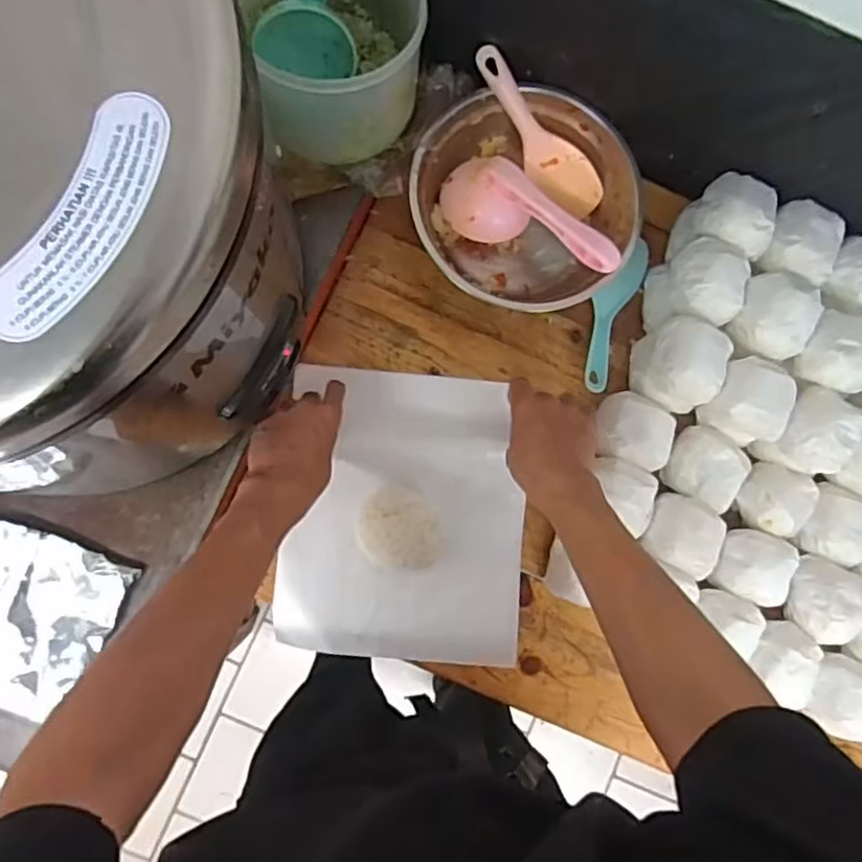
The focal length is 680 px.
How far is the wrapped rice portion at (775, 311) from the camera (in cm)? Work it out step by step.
Endpoints: (795, 276), (757, 355)
True size ≈ 8.7 cm
Size in pixels = √((795 − 757)² + (355 − 276)²) = 88 px
Depth = focal length × true size / size in pixels = 680 × 8.7 / 88 = 67.2 cm
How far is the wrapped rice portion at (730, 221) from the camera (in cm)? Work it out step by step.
Endpoints: (698, 200), (771, 239)
True size ≈ 8.5 cm
Size in pixels = √((771 − 698)² + (239 − 200)²) = 83 px
Depth = focal length × true size / size in pixels = 680 × 8.5 / 83 = 69.6 cm
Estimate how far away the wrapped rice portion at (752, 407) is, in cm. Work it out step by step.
Endpoints: (779, 365), (736, 443)
True size ≈ 9.2 cm
Size in pixels = √((779 − 736)² + (443 − 365)²) = 89 px
Depth = focal length × true size / size in pixels = 680 × 9.2 / 89 = 70.3 cm
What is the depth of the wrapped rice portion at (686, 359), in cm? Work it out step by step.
Endpoints: (630, 352), (733, 352)
True size ≈ 10.5 cm
Size in pixels = 733 − 630 = 103 px
Depth = focal length × true size / size in pixels = 680 × 10.5 / 103 = 69.3 cm
